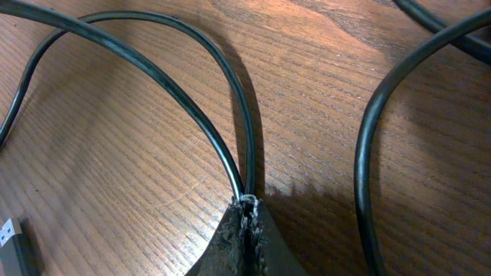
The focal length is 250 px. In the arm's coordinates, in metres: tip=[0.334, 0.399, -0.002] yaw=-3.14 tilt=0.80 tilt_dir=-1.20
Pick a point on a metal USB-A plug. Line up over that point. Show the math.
Metal USB-A plug: pixel (16, 254)
Spot straight below the gripper: (246, 227)
Error right in the picture: about -0.128 m
Error up in the picture: about -0.016 m
Picture right, in the arm's axes = (cos(yaw), sin(yaw)) = (cos(-3.14), sin(-3.14)) = (-1.000, -0.002)
Picture up, in the arm's axes = (-sin(yaw), cos(yaw)) = (0.002, -1.000)
Move = error right * picture right + error up * picture up = -0.128 * (-1.000, -0.002) + (-0.016) * (0.002, -1.000) = (0.128, 0.016) m
New position = tip + move = (0.334, 0.399) + (0.128, 0.016) = (0.462, 0.415) m
Length of the move = sqrt(0.128^2 + 0.016^2) = 0.129 m
Lined up before the move (within 0.02 m)? 0.129 >= 0.02, so no
